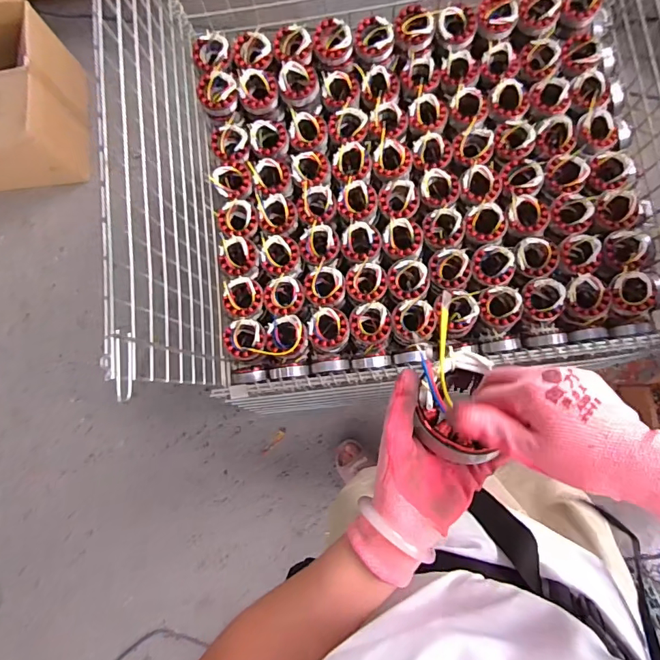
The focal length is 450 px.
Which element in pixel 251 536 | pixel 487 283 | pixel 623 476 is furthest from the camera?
pixel 251 536

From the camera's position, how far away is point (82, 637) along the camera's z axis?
51.12 inches

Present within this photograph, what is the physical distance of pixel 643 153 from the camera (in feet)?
3.174

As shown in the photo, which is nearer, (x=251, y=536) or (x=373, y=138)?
(x=373, y=138)

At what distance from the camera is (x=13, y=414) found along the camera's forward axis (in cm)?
137.0

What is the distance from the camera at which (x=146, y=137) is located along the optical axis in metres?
0.703

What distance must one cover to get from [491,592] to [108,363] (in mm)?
459

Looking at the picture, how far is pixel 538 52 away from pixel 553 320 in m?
0.592

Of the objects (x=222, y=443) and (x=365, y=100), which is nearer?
(x=365, y=100)

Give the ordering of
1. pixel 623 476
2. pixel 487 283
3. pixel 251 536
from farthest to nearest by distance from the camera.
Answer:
1. pixel 251 536
2. pixel 487 283
3. pixel 623 476

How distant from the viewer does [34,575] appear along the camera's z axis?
4.401 ft

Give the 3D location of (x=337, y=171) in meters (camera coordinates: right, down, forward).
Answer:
(0.016, -0.350, 1.005)

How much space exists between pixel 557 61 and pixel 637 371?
2.682ft

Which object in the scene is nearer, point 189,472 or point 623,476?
point 623,476

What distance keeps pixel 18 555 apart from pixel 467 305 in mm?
1462

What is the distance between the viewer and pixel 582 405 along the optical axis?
0.294 m

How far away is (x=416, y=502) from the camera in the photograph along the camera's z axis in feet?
1.113

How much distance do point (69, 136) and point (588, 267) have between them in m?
1.457

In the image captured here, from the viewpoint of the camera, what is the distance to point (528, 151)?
0.974 meters

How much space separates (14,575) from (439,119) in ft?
5.574

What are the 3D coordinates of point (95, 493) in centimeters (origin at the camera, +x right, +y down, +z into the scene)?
(-69.3, 48.4, 134.3)

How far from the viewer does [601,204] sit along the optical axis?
938 mm

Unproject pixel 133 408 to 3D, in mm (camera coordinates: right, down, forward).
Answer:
(-579, 230, 1339)
